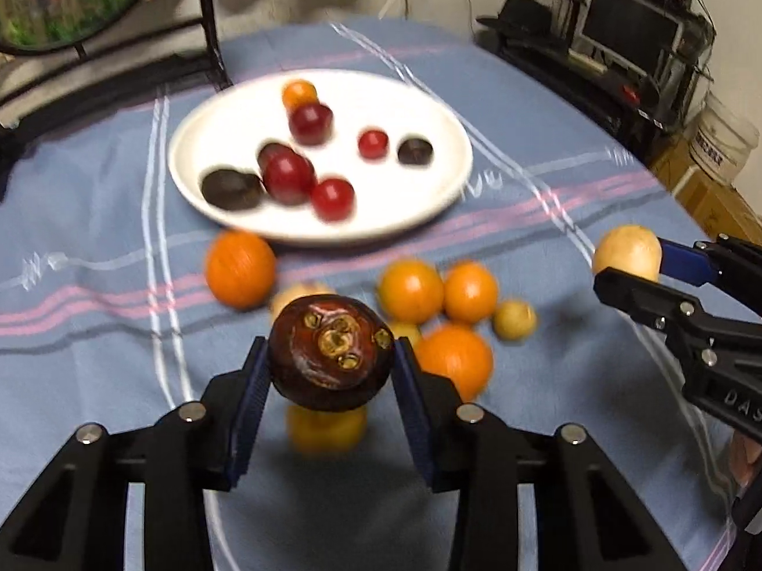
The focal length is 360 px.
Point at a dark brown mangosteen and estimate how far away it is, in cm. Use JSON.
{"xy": [332, 362], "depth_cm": 10.6}
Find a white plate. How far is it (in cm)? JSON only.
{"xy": [421, 210], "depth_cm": 22.1}
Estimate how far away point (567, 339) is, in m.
0.19
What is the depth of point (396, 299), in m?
0.19
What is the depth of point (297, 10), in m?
0.92
